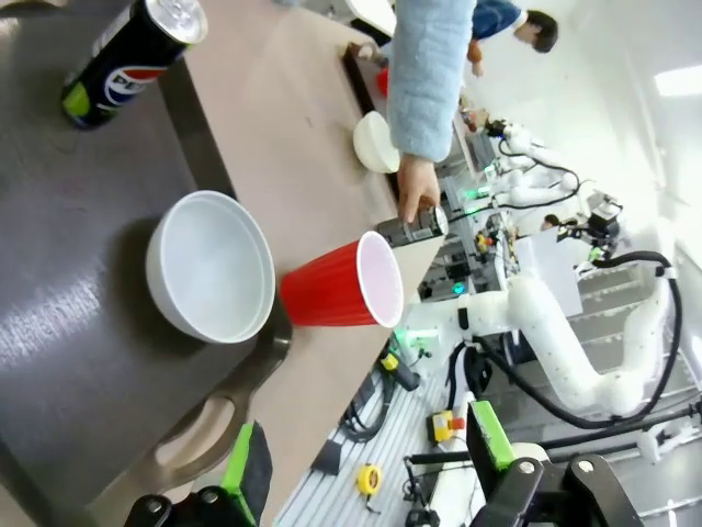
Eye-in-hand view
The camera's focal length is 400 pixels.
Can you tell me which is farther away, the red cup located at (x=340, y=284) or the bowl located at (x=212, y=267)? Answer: The red cup
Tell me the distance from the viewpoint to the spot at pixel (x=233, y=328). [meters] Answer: About 0.290 meters
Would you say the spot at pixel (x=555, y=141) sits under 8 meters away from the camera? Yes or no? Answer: Yes
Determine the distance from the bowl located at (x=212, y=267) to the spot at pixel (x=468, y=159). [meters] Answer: About 2.020 meters
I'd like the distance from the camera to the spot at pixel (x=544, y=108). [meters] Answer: About 4.002 meters
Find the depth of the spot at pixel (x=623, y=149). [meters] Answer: About 3.537 meters
